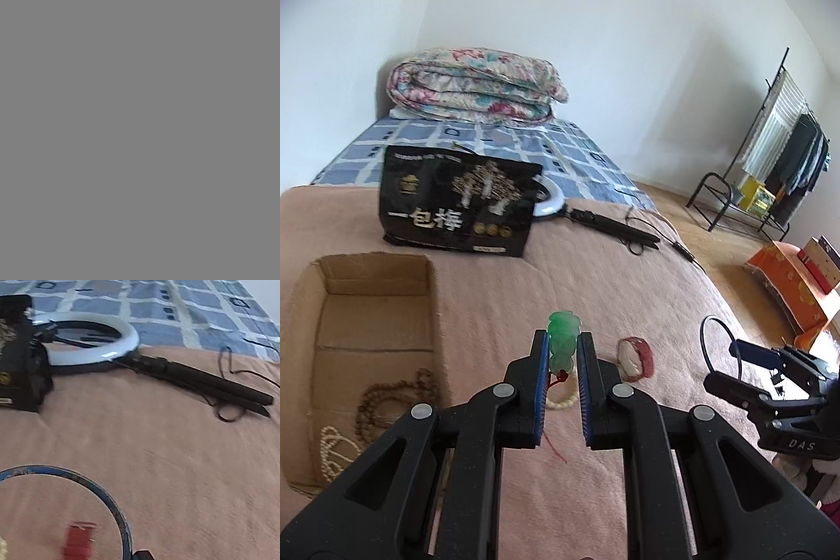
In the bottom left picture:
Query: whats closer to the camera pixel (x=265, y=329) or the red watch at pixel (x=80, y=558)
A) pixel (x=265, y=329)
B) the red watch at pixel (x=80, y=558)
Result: B)
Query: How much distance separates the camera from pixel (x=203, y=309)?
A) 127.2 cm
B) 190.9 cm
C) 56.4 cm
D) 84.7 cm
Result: D)
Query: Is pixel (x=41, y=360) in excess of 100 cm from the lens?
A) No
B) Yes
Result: A)
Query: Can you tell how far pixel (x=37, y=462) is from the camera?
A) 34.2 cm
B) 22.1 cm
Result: A)
